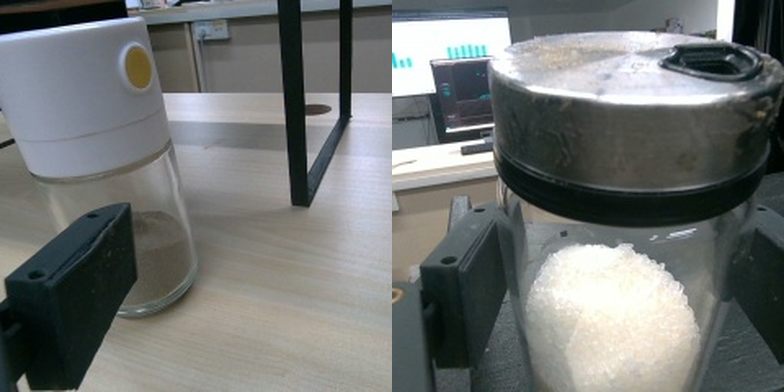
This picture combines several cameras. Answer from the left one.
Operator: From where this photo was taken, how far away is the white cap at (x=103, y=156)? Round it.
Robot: Close to 0.17 m.
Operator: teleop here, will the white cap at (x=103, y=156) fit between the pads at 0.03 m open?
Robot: No
